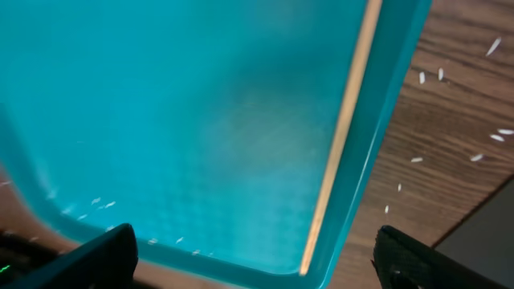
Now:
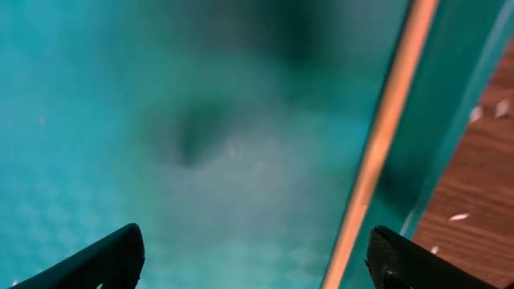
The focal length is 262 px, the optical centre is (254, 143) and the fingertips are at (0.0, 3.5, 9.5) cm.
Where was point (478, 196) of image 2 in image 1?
[429, 142]
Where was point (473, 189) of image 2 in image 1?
[426, 137]
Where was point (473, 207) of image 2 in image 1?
[426, 151]
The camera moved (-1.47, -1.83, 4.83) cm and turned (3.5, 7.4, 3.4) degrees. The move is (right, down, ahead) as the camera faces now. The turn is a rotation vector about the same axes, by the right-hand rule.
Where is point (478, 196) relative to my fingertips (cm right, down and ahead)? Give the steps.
Same point in image 1: (429, 142)
Lens distortion: small
With the camera's turn undone = (429, 142) rotated by (-3.5, -7.4, -3.4) degrees = (384, 149)
Disparity in x = 384 - 478 = -94 px
Pixels from centre = 384 - 254 = 130 px
Depth = (focal length * move right - pixels from centre * move ahead) / disparity = (262 * (-1.47) - 130 * 4.83) / (-94) = (-385.14 - 627.9) / (-94) = -1013.04 / (-94) = 10.8 cm
Right of the camera: about 9.4 cm
Down from the camera: about 2.2 cm
From the fingertips = (right, down, depth) - fingertips = (9.4, 2.2, 10.8) - (0.0, 3.5, 9.5) = (9.4, -1.3, 1.3) cm
If I closed now, would that point be between the fingertips? no
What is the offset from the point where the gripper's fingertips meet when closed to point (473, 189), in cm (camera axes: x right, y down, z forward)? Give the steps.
Same point in image 1: (426, 137)
Lens distortion: small
With the camera's turn undone = (426, 137) rotated by (-3.5, -7.4, -3.4) degrees = (381, 144)
Disparity in x = 381 - 473 = -92 px
Pixels from centre = 381 - 254 = 127 px
Depth = (focal length * move right - pixels from centre * move ahead) / disparity = (262 * (-1.47) - 127 * 4.83) / (-92) = (-385.14 - 613.41) / (-92) = -998.55 / (-92) = 10.9 cm
Right of the camera: about 9.3 cm
Down from the camera: about 1.9 cm
From the fingertips = (right, down, depth) - fingertips = (9.3, 1.9, 10.9) - (0.0, 3.5, 9.5) = (9.3, -1.6, 1.4) cm
If I closed now, would that point be between the fingertips? no
